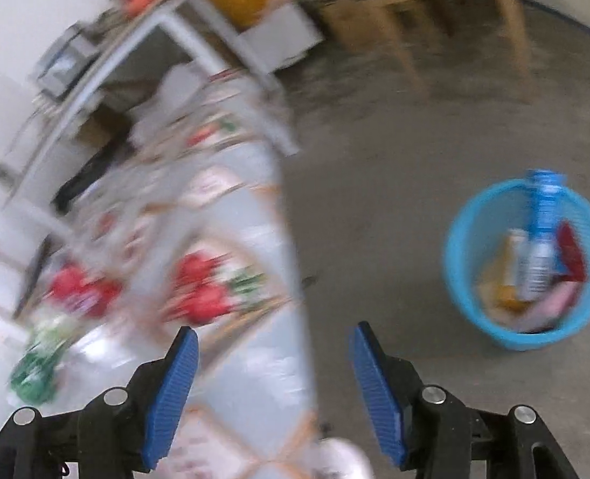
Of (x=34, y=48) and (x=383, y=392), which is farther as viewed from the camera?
(x=34, y=48)

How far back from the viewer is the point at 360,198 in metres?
0.902

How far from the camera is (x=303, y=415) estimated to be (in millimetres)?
230

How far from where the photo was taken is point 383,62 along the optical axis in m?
1.202

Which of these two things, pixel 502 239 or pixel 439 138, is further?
pixel 439 138

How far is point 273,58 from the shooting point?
1.587 meters

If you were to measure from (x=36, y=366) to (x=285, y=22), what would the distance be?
176.1 cm

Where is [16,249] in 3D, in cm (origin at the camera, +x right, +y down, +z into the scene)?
(-166.5, 4.7, 148.0)

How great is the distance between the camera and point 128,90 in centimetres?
193.1

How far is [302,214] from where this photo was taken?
3.316 ft

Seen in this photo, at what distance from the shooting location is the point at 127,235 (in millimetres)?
447

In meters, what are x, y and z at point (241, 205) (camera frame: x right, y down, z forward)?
(-0.058, -0.036, 0.353)

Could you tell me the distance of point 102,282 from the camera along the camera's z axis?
0.370m

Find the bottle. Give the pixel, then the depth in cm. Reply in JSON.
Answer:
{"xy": [36, 370], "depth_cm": 34.1}

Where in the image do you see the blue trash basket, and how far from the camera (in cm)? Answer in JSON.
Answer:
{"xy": [529, 262], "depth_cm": 40.4}

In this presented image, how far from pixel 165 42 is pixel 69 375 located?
1946 millimetres

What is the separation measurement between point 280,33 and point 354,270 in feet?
4.515

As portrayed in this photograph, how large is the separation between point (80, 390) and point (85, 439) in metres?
0.360

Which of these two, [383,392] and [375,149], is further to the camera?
[375,149]

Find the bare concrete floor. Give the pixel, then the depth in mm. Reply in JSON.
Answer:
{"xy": [437, 122], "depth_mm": 873}
